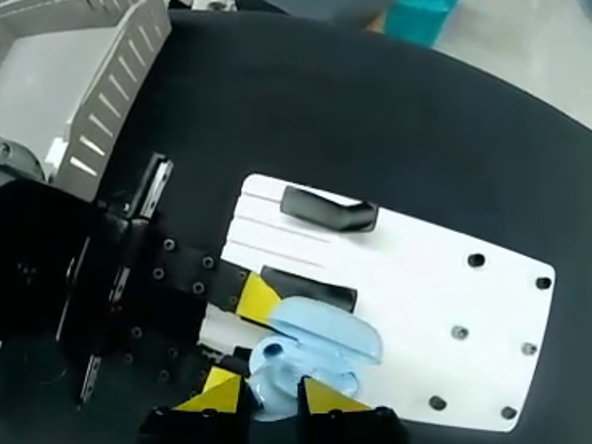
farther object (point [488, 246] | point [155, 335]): Point [488, 246]
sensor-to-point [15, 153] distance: 15.4 cm
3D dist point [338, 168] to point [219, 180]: 10.1 cm
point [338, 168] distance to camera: 28.1 cm
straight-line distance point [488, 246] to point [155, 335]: 26.1 cm
